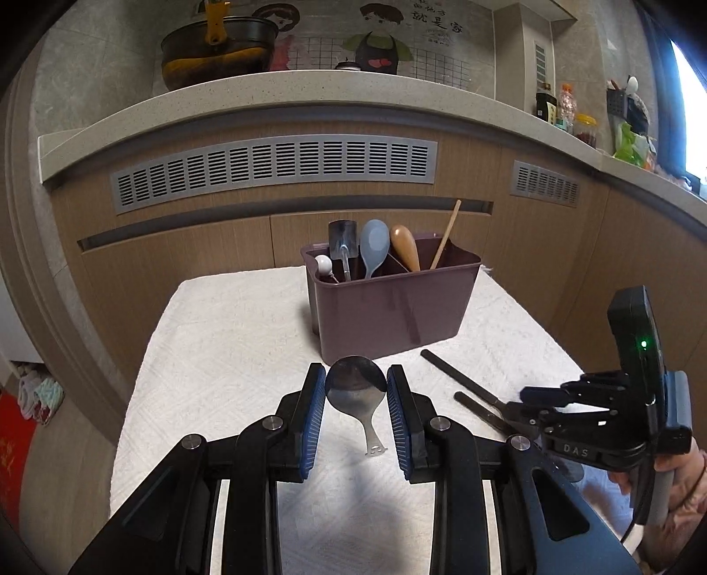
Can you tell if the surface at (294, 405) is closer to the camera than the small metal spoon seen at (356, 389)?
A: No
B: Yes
B
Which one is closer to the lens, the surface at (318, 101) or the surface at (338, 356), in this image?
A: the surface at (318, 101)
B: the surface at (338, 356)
B
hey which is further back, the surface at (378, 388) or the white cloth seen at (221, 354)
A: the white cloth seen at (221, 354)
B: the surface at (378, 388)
A
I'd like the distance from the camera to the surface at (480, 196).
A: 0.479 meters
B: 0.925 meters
A
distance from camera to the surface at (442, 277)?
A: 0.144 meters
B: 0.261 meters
B
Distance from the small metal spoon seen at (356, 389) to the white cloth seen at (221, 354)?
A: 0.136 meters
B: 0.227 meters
B
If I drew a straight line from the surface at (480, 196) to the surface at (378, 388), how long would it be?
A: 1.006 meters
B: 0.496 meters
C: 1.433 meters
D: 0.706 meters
B
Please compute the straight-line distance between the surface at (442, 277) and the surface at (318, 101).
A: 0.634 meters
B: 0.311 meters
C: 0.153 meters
B
